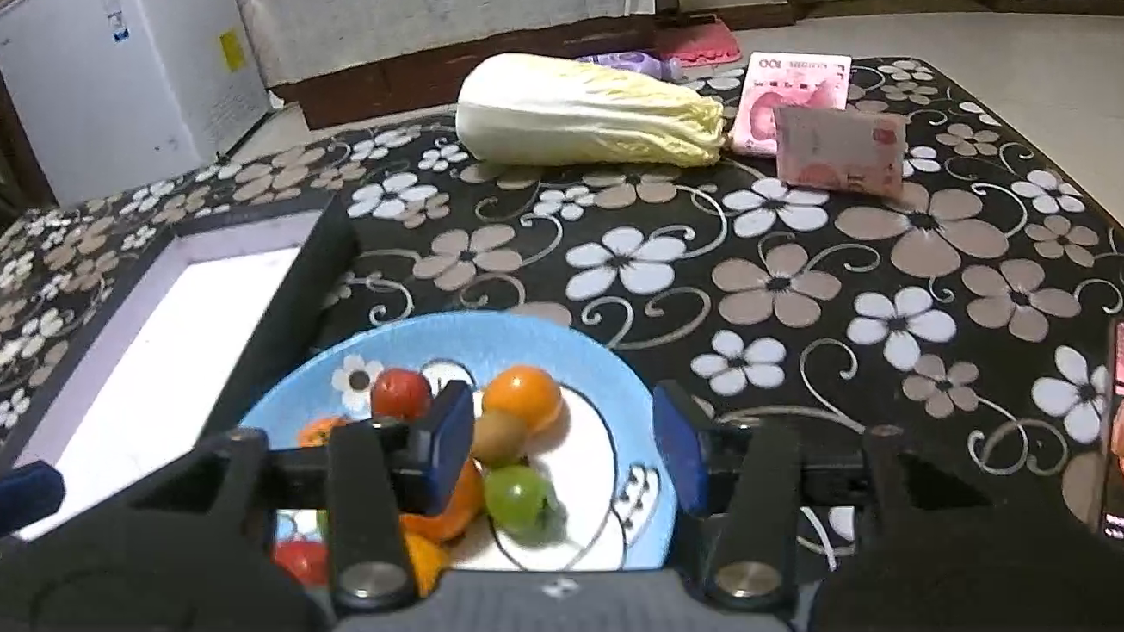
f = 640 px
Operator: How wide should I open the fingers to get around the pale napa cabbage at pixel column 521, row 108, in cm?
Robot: Approximately 7.3 cm
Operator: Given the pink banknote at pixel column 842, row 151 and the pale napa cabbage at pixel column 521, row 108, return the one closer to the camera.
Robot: The pink banknote
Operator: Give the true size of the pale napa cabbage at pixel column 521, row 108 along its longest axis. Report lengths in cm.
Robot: Approximately 19.7 cm
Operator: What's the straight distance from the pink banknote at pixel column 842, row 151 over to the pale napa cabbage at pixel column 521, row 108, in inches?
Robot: Approximately 9.0 in
